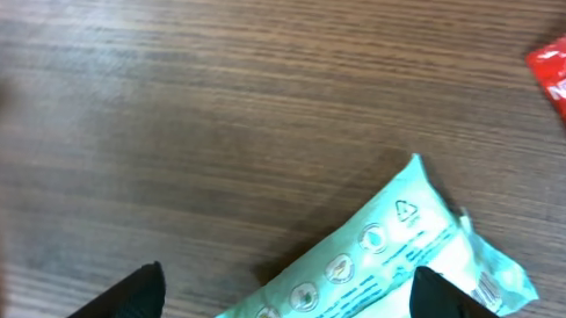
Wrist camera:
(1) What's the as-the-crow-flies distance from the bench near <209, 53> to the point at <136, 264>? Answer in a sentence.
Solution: distance from the bench near <209, 53> to the point at <136, 264> is roughly 116 mm
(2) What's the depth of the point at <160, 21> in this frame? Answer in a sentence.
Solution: In this image, the depth of the point at <160, 21> is roughly 190 mm.
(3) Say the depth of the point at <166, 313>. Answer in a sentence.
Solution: From the viewpoint of this photo, the point at <166, 313> is 201 mm away.
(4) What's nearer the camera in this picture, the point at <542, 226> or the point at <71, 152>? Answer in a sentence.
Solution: From the camera's viewpoint, the closer of the point at <542, 226> and the point at <71, 152> is the point at <542, 226>.
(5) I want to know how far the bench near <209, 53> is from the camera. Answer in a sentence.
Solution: The camera is separated from the bench near <209, 53> by 188 mm.
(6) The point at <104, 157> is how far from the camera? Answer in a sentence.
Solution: Looking through the camera, the point at <104, 157> is about 199 mm away.
